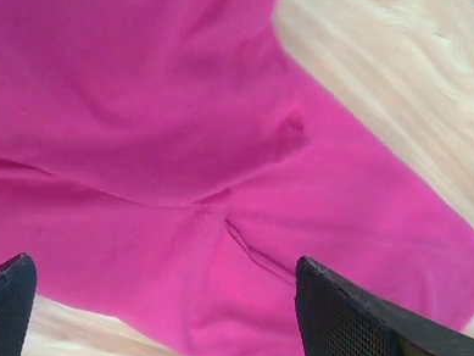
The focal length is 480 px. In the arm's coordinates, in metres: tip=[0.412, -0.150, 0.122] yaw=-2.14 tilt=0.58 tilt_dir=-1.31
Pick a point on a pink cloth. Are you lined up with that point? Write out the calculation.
Pink cloth: pixel (67, 87)
Going straight down, the gripper lands at: (77, 160)
Offset right in the picture ≈ -0.002 m
Offset up in the picture ≈ 0.036 m
Picture right, in the arm's axes = (cos(yaw), sin(yaw)) = (cos(-2.14), sin(-2.14)) = (-0.539, -0.842)
Picture up, in the arm's axes = (-sin(yaw), cos(yaw)) = (0.842, -0.539)
Move = offset right × picture right + offset up × picture up = -0.002 × (-0.539, -0.842) + 0.036 × (0.842, -0.539) = (0.031, -0.018) m
Goal = tip + move = (0.412, -0.150) + (0.031, -0.018) = (0.443, -0.168) m
Distance to move = √(0.031² + (-0.018)²) = 0.036 m
Lined up (within 0.02 m)? 0.036 ≥ 0.02, so no
